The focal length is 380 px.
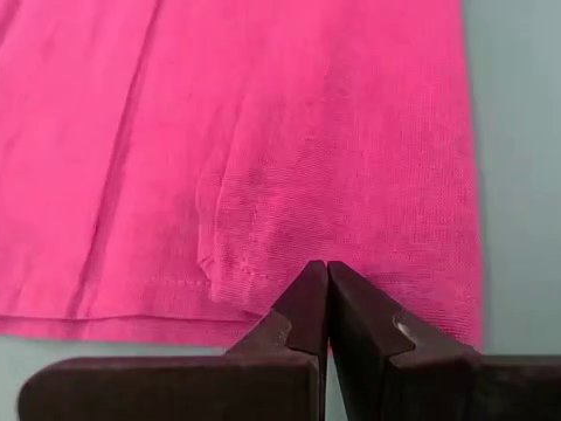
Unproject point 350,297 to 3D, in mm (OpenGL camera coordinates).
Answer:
(15, -19, -81)

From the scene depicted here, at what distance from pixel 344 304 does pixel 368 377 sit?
17mm

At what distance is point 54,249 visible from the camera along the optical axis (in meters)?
0.16

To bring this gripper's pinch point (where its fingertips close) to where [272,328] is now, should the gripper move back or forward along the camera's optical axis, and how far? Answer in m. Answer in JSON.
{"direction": "back", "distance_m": 0.042}

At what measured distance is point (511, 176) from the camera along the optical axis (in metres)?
0.12

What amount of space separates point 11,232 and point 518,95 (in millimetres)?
210

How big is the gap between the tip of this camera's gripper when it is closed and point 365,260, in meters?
0.02

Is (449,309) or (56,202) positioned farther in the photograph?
(56,202)

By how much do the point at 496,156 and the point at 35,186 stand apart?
187 mm

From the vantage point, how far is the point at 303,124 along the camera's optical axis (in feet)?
0.48

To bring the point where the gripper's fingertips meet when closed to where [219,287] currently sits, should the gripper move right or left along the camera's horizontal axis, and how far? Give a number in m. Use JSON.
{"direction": "left", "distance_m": 0.034}

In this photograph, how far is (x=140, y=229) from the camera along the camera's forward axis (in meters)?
0.15

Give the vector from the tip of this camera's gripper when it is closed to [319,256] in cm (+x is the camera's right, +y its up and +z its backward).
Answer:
(0.1, 0.4, -1.9)

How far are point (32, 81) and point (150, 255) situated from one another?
0.381ft

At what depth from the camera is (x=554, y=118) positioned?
0.13 m

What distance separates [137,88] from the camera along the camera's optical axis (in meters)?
0.17

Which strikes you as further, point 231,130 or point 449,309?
point 231,130

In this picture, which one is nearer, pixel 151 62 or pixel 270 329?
pixel 270 329

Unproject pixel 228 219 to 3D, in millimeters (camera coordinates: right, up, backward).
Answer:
(-19, -3, -140)

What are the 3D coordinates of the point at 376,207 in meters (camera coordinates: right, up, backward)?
(0.033, 0.001, -0.130)

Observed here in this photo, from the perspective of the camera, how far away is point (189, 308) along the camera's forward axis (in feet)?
0.44

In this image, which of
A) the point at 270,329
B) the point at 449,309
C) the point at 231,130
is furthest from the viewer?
the point at 231,130

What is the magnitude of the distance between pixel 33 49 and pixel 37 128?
1.88 inches

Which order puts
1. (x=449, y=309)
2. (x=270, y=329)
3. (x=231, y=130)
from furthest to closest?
(x=231, y=130), (x=449, y=309), (x=270, y=329)

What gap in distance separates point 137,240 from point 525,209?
13.9 cm

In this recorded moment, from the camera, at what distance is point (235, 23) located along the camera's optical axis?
17.5 centimetres

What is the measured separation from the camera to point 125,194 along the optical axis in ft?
0.52
